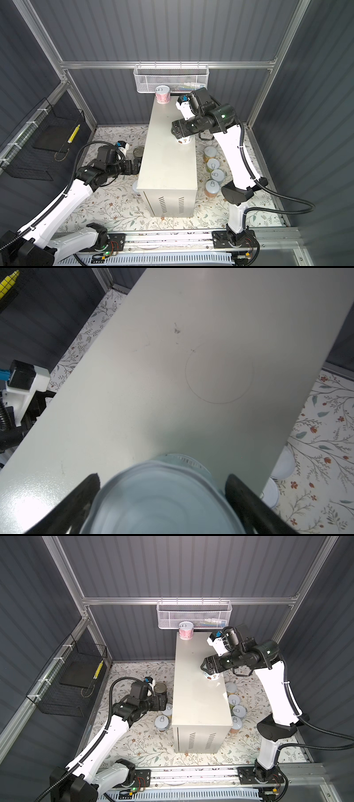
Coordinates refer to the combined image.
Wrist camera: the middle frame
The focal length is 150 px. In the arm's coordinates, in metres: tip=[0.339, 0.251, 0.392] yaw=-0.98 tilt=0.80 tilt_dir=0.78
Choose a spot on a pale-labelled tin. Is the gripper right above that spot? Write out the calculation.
Pale-labelled tin: at (164, 503)
Spot straight below the gripper: (160, 482)
Offset right in the image ≈ 0.006 m
Offset up in the image ≈ -0.003 m
Image right, in the arm's axes = (cos(yaw), sin(yaw)) = (cos(-0.98), sin(-0.98)) = (0.557, -0.830)
Image up, in the arm's axes = (-sin(yaw), cos(yaw)) = (0.830, 0.557)
Move = offset right · image right + offset up · image up = 0.006 · (0.557, -0.830) + (-0.003) · (0.830, 0.557) = (0.001, -0.007) m
Goal = tip + move = (0.339, 0.251) + (0.001, -0.007) = (0.340, 0.244) m
Distance to move = √(0.001² + (-0.007)²) = 0.007 m
Lined up (within 0.02 m)? 0.007 < 0.02, so yes
